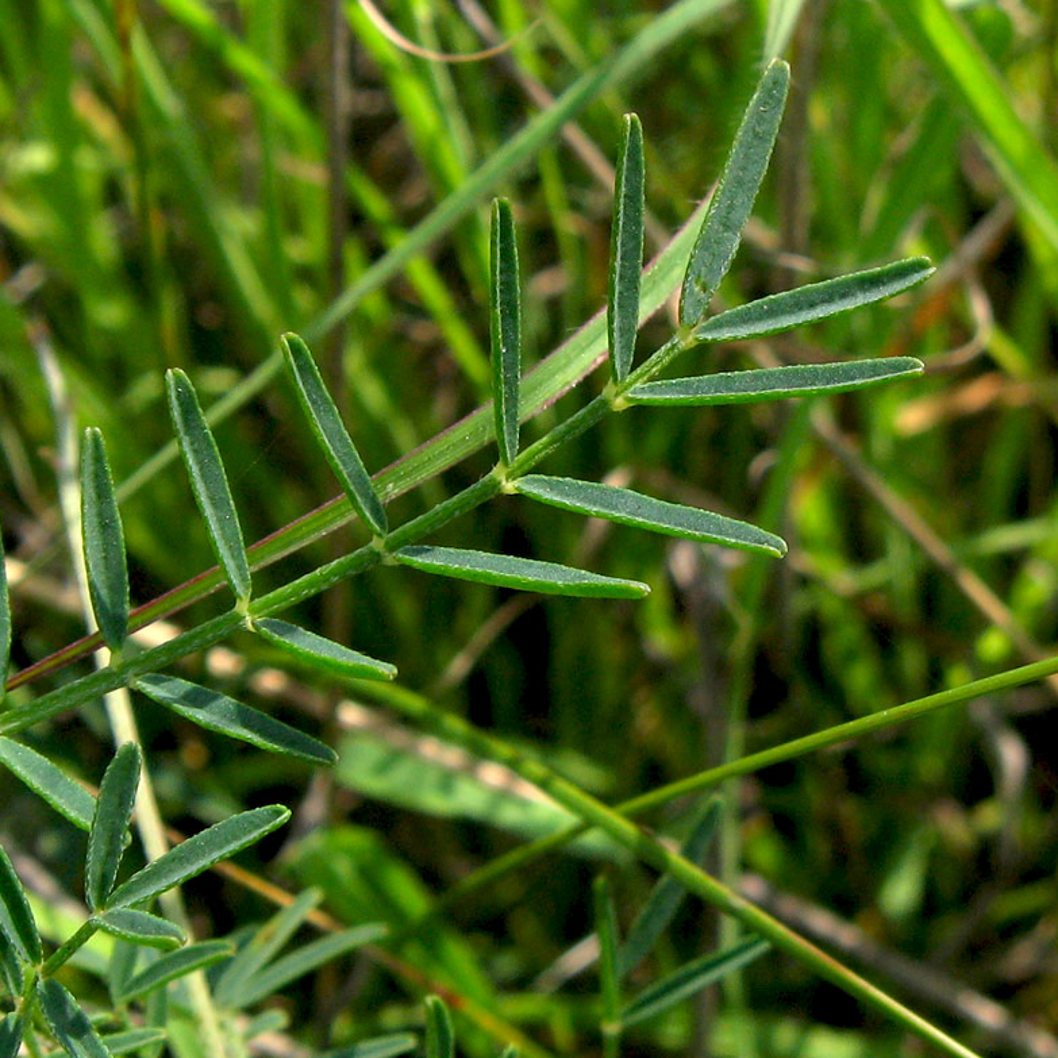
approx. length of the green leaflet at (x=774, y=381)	19 mm
